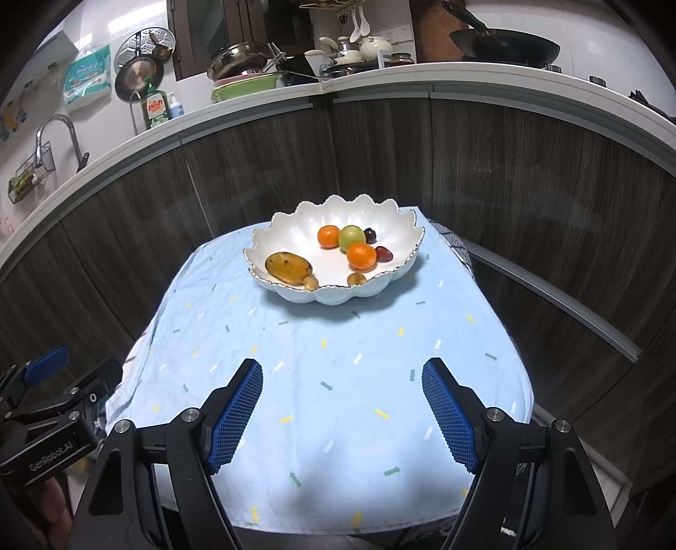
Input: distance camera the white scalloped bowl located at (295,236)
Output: 19.3 inches
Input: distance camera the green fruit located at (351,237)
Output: 16.9 inches
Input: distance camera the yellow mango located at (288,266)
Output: 14.9 inches
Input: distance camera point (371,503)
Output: 6.7 inches
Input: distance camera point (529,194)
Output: 13.8 inches
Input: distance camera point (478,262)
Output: 20.9 inches
